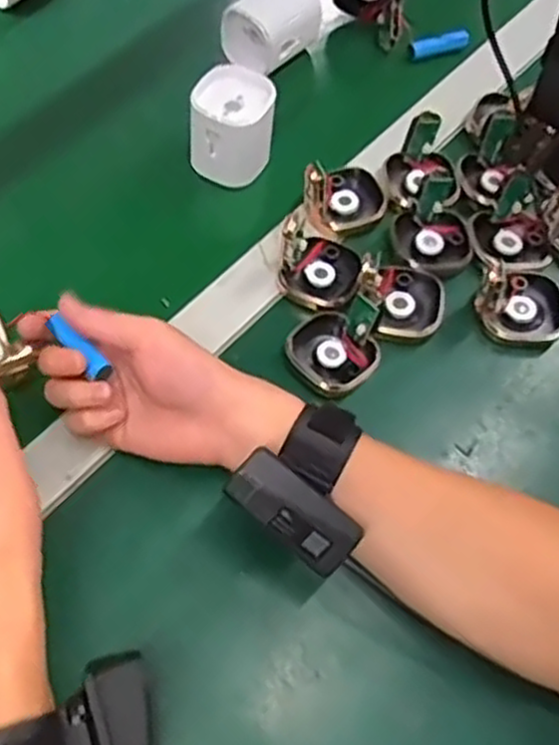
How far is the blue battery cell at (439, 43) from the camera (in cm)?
61.4
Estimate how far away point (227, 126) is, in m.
0.522
